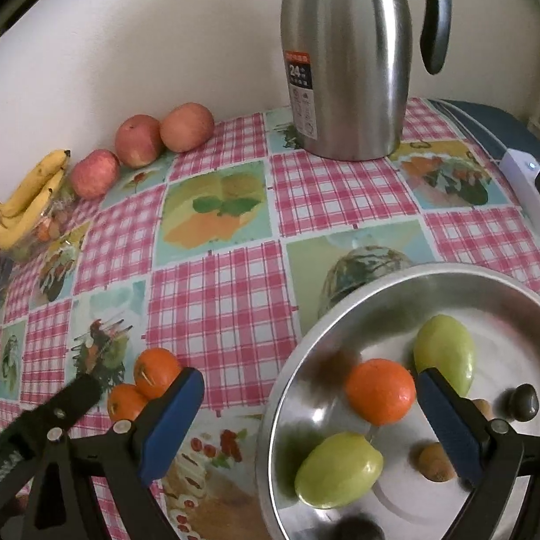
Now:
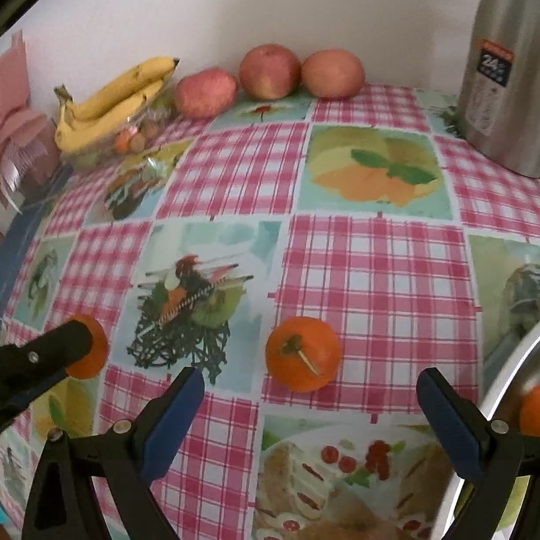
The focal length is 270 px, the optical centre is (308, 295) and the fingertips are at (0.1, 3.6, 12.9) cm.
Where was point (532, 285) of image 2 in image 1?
[360, 268]
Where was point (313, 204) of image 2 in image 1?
[165, 259]
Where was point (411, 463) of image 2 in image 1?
[254, 446]
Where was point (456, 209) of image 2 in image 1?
[275, 224]
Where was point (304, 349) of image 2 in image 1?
[145, 370]
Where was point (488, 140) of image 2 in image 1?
[318, 142]
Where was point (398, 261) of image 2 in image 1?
[224, 287]
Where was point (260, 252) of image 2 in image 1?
[135, 306]
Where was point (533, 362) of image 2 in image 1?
[352, 344]
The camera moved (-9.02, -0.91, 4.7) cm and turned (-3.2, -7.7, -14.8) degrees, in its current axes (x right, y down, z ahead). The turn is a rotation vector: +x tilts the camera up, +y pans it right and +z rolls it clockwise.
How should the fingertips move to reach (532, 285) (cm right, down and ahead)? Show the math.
In image 1: (360, 268)
Lens distortion: too large to triangulate
Depth by eye ≈ 14.3 cm
Right of the camera ≈ 16.0 cm
Down from the camera ≈ -0.7 cm
From the fingertips = (right, down, depth) - fingertips = (16.0, -0.7, 14.3) - (0.1, 3.6, 12.9) = (15.9, -4.3, 1.4) cm
Between the fingers? no
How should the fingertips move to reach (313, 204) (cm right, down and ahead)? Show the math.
In image 1: (165, 259)
Lens distortion: too large to triangulate
Depth by eye ≈ 18.5 cm
Right of the camera ≈ 0.4 cm
Down from the camera ≈ -6.5 cm
From the fingertips = (right, down, depth) - fingertips = (0.4, -6.5, 18.5) - (0.1, 3.6, 12.9) = (0.3, -10.1, 5.6) cm
Between the fingers? no
